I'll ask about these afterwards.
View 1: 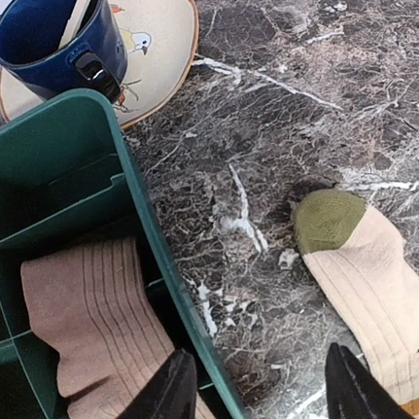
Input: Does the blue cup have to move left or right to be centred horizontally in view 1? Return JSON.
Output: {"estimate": "right"}
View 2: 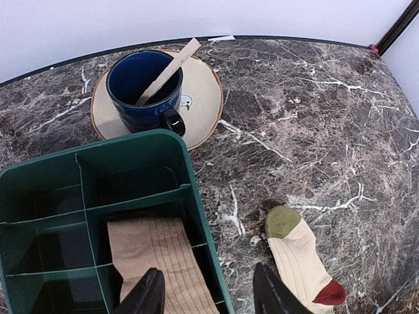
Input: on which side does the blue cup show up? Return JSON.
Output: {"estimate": "left"}
